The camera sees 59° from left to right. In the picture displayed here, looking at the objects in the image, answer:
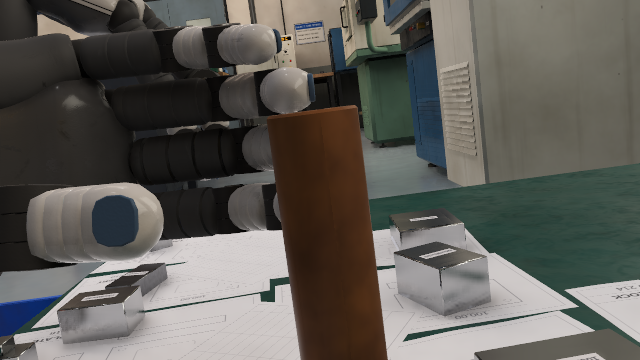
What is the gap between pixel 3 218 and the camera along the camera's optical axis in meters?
0.156

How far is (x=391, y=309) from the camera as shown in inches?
23.60

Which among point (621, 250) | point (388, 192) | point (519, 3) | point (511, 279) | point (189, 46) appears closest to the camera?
point (189, 46)

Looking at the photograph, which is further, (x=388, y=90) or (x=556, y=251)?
(x=388, y=90)

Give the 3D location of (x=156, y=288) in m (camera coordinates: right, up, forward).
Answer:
(-0.231, -0.154, 0.794)

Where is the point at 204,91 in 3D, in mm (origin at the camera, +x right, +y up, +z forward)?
(-56, 43, 273)

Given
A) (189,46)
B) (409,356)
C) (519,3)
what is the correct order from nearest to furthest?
1. (189,46)
2. (409,356)
3. (519,3)

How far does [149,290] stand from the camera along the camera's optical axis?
2.564ft

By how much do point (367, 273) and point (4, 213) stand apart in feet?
0.342

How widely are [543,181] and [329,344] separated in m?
1.159

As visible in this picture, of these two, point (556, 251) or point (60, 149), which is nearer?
point (60, 149)

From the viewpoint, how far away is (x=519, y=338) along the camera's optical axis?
0.494 meters

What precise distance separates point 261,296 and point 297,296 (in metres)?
0.546

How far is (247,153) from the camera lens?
27.0 cm

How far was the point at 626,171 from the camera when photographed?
47.55 inches

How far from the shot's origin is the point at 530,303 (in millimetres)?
569

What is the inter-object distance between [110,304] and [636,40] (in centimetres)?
171.3

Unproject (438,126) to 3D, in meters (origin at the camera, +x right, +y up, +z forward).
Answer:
(0.553, 0.250, 2.619)

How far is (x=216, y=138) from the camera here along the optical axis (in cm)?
27.9

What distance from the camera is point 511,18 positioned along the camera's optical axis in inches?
66.51

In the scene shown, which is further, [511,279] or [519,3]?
[519,3]

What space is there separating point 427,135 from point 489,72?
45.81 inches

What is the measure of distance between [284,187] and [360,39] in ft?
14.524
